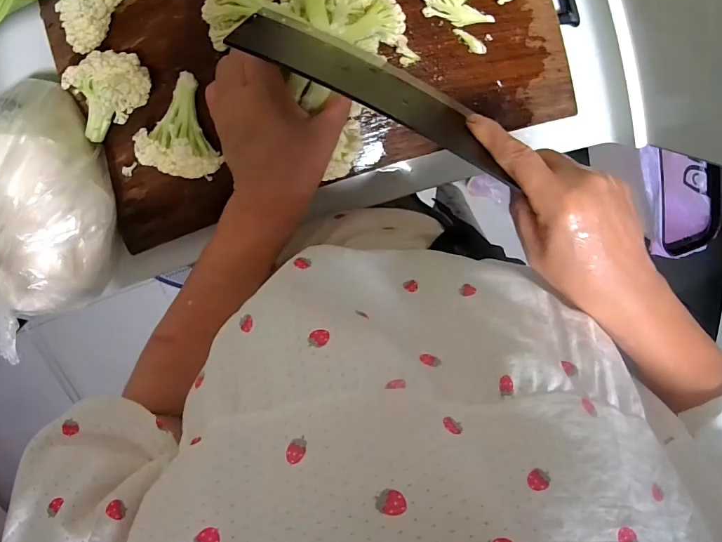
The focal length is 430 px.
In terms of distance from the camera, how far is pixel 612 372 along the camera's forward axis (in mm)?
193

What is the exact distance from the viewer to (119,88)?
0.874 feet

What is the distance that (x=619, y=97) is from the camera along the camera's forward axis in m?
0.355

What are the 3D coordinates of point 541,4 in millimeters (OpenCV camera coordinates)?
(169, -245, 319)

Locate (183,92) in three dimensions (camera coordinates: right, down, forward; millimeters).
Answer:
(-142, -144, 306)

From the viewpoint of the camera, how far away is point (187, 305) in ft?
0.930

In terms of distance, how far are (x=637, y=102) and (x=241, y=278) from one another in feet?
1.312

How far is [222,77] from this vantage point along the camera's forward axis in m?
0.253

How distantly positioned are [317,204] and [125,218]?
0.181 metres

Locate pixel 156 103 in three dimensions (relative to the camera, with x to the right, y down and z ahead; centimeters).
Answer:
(-16.9, -14.0, 31.3)

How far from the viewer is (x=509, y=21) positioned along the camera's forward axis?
1.057ft

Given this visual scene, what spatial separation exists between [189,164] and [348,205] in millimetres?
149

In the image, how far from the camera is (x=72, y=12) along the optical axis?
23.4 centimetres

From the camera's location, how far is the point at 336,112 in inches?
10.53

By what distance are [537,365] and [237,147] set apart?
8.49 inches

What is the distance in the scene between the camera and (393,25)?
286 mm
